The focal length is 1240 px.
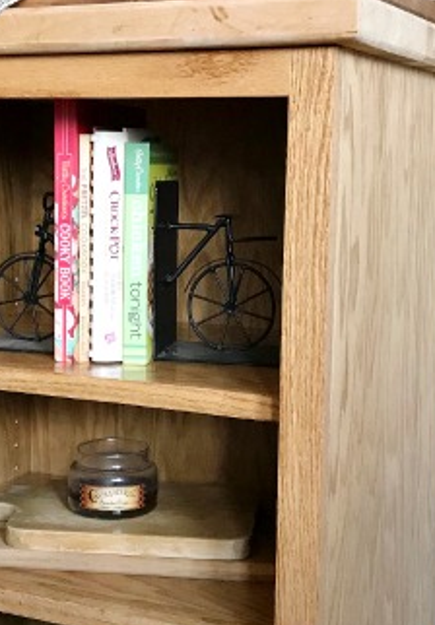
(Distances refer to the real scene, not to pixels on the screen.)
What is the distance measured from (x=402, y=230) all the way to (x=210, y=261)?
0.98ft

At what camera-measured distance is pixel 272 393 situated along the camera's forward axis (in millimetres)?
1022

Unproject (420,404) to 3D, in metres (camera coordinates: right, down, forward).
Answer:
(0.20, 0.09, 1.24)

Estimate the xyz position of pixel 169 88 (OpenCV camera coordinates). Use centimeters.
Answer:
(-4, -18, 100)

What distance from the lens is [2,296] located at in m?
1.47

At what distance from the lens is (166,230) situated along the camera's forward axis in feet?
3.96

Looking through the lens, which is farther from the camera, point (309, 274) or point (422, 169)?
point (422, 169)

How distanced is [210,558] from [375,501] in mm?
177

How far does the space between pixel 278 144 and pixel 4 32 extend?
0.40m

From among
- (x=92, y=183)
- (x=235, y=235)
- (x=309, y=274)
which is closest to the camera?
(x=309, y=274)

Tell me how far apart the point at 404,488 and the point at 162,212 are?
0.35 m

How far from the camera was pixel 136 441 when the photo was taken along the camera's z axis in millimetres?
1398

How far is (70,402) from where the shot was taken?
58.8 inches

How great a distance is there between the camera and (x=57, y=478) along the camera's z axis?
1497mm

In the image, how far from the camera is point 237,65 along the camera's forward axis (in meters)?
0.97

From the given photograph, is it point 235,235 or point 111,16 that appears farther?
point 235,235

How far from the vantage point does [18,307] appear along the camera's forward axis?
1.46 m

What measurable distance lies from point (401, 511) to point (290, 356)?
0.99 ft

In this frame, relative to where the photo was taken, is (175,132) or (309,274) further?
(175,132)

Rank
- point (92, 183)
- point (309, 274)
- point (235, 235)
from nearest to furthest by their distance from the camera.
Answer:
point (309, 274) → point (92, 183) → point (235, 235)

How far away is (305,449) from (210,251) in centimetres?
45

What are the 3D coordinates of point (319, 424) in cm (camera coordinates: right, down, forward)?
(8, 9, 96)

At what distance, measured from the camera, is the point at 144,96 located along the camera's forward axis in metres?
1.01
